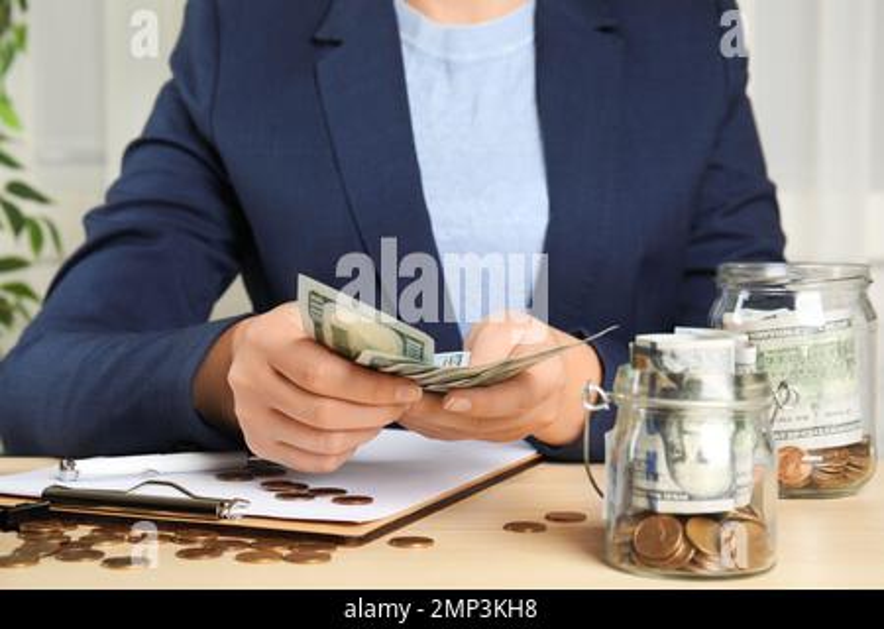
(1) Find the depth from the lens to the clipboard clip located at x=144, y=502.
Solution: Maybe 98.3 centimetres.
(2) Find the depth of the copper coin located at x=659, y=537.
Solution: Maybe 88.6 centimetres.
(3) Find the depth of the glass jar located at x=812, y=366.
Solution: Maybe 103.2 centimetres.
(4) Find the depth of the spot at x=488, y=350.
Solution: Maybe 103.0 centimetres.
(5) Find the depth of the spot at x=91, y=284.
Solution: Maybe 133.2 centimetres.
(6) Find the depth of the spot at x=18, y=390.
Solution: Maybe 125.7 centimetres.
